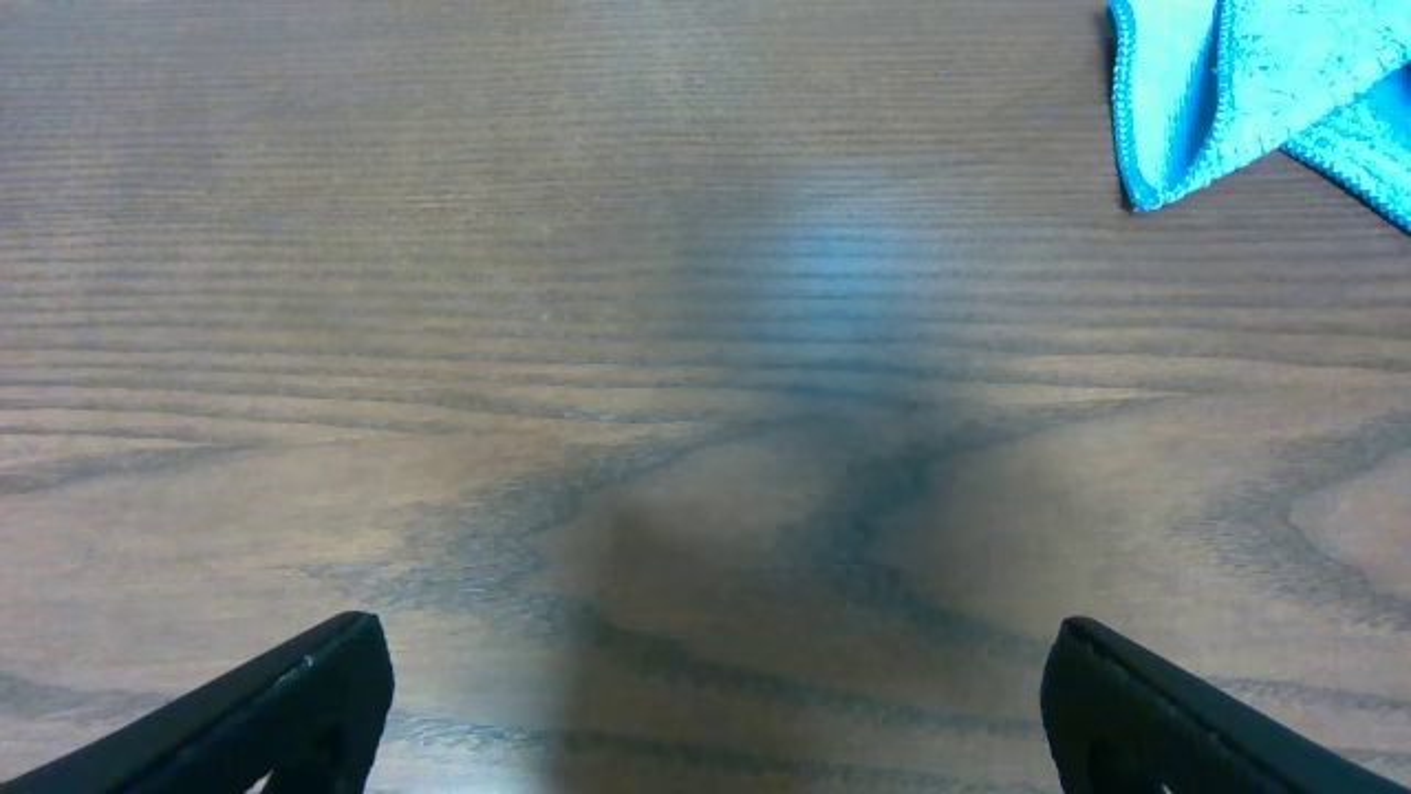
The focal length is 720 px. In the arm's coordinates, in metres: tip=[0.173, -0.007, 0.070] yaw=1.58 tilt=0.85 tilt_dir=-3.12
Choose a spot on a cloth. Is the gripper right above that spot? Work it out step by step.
Cloth: pixel (1251, 78)
Where the gripper would land: (711, 673)
Error right in the picture ~ 0.171 m
Error up in the picture ~ 0.176 m
Picture right, in the arm's axes = (cos(yaw), sin(yaw)) = (cos(1.58), sin(1.58)) = (-0.009, 1.000)
Picture up, in the arm's axes = (-sin(yaw), cos(yaw)) = (-1.000, -0.009)
Move = error right * picture right + error up * picture up = 0.171 * (-0.009, 1.000) + 0.176 * (-1.000, -0.009) = (-0.178, 0.169) m
Target = tip + move = (0.173, -0.007) + (-0.178, 0.169) = (-0.005, 0.162) m
Distance to move = sqrt((-0.178)**2 + 0.169**2) = 0.245 m
Lined up (within 0.02 m)? 0.245 >= 0.02, so no
